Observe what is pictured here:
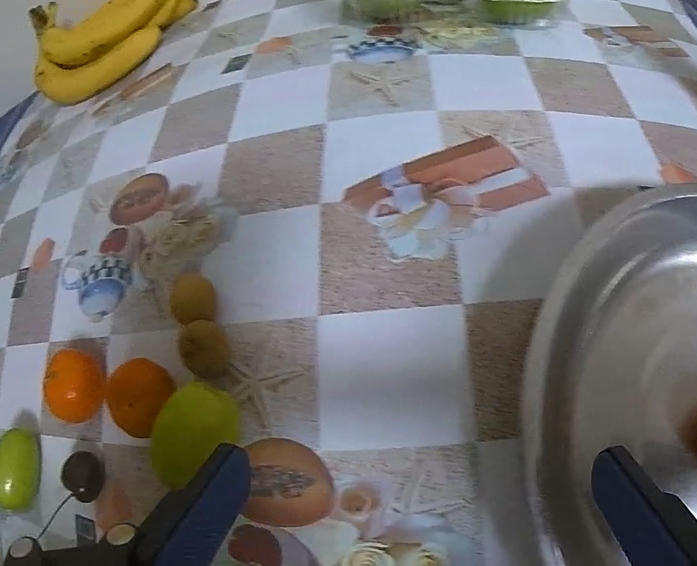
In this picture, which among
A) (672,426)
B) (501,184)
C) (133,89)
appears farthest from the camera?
(133,89)

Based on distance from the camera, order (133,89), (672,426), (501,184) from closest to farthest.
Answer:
1. (672,426)
2. (501,184)
3. (133,89)

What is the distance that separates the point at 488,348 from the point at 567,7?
0.319m

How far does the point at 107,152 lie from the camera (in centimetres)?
28.7

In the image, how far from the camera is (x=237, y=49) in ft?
1.007

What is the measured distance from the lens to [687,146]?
0.632 feet

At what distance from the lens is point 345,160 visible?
0.227m

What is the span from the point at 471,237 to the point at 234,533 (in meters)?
0.181

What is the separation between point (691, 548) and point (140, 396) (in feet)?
0.660

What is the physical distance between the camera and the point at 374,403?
0.565ft

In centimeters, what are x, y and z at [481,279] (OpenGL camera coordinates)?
(6.1, 0.2, -18.4)

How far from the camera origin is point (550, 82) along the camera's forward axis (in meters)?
0.229

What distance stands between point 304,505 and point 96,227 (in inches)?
9.15

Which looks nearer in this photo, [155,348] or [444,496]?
[444,496]

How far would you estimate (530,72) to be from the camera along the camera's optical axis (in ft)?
0.772

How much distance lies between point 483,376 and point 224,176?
18.8cm

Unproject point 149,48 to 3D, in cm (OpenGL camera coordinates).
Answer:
(-21.0, 23.8, -33.5)

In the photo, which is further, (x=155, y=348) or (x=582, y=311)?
(x=155, y=348)

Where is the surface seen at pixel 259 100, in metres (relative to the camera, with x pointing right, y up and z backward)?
(-0.066, 0.128, -0.266)

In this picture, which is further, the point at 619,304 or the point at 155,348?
the point at 155,348

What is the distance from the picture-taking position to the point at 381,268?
7.73 inches

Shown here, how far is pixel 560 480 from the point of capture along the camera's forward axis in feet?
0.430

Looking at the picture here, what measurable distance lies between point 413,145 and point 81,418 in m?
0.239
